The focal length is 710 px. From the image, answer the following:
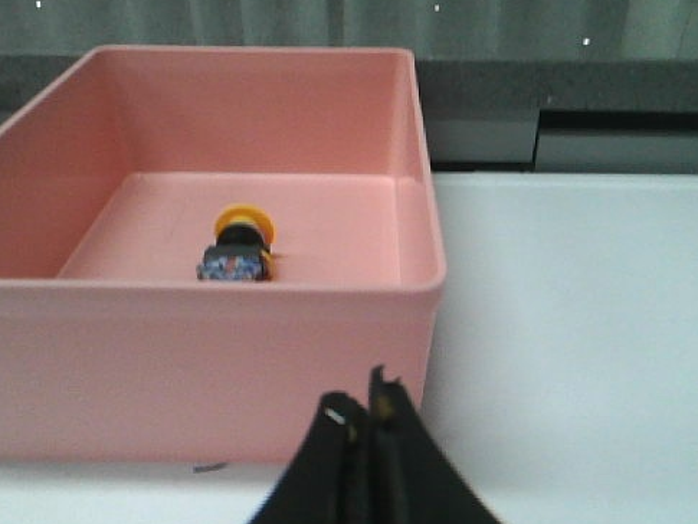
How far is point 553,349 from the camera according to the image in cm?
40.3

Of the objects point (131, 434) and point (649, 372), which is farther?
point (649, 372)

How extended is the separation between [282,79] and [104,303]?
1.002 ft

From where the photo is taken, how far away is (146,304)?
0.28 m

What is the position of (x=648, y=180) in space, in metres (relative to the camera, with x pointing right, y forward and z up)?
(0.243, 0.575, 0.066)

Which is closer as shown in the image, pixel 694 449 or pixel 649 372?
pixel 694 449

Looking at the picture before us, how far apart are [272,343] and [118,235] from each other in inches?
10.00

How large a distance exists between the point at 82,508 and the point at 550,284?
0.30 meters

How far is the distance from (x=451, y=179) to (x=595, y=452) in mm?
290

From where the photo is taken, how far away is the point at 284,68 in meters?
0.53

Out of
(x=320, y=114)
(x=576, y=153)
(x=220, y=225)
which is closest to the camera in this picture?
(x=220, y=225)

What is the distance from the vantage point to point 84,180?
49.8 centimetres

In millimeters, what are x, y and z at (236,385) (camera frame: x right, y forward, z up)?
(-48, 304, -52)

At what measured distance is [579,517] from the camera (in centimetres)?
31.0

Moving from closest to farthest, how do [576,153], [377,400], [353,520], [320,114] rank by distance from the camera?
[353,520] → [377,400] → [320,114] → [576,153]

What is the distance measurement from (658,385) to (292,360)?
0.21 meters

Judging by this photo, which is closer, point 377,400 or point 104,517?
point 377,400

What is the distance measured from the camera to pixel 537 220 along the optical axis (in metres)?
0.53

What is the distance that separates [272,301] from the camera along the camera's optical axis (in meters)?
0.28

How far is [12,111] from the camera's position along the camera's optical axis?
1.897 ft

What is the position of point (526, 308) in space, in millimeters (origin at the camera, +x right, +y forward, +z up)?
(109, 436, -29)

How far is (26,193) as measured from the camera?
42.3 cm

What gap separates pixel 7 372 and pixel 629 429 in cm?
28.9
